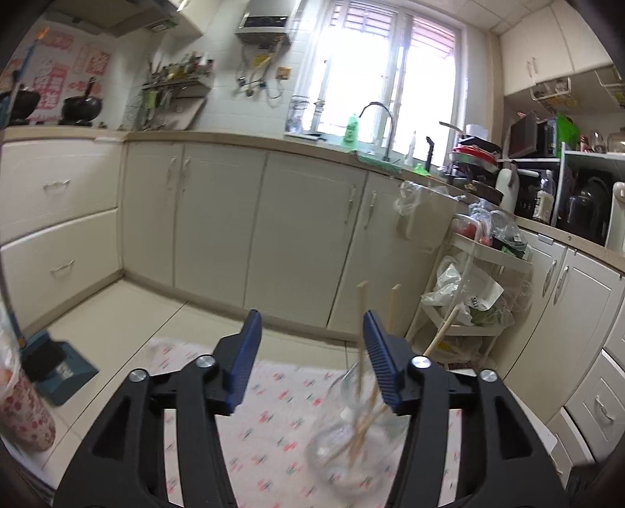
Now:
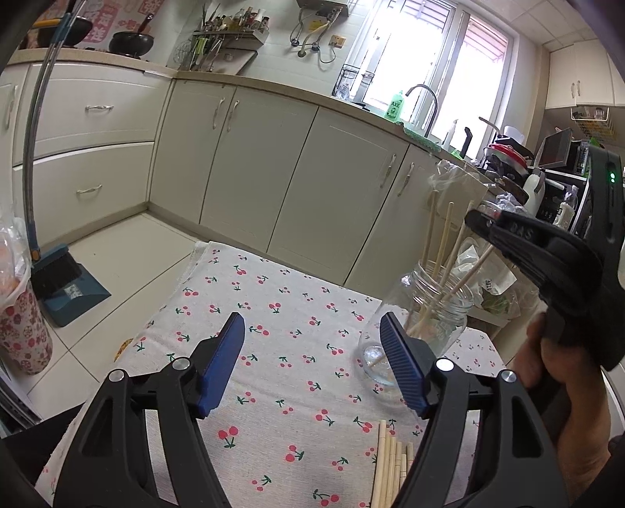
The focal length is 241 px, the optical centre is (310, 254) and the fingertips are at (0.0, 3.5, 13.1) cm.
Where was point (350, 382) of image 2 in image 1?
[304, 476]
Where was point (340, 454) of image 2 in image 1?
out of view
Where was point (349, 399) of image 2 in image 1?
[303, 492]
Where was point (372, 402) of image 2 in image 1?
[328, 492]
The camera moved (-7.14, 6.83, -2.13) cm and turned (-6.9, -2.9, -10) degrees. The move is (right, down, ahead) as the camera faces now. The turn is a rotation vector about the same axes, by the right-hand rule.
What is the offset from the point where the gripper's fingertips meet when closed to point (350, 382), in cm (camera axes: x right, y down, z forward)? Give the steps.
In image 1: (304, 476)
Lens distortion: too large to triangulate
Depth by eye ≈ 20.4 cm
Right of the camera ≈ 3.8 cm
Down from the camera ≈ 12.2 cm
Offset = (right, down, depth) - fingertips = (3.8, 12.2, 20.4) - (0.0, 3.5, 13.1) = (3.8, 8.7, 7.3) cm
Between the fingers? no
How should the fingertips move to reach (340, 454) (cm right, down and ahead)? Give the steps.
In image 1: out of view, so can't triangulate
Depth by eye ≈ 13.3 cm
Right of the camera ≈ 2.2 cm
Down from the camera ≈ 15.0 cm
Offset = (right, down, depth) - fingertips = (2.2, 15.0, 13.3) - (0.0, 3.5, 13.1) = (2.2, 11.5, 0.2) cm
Between the fingers? no
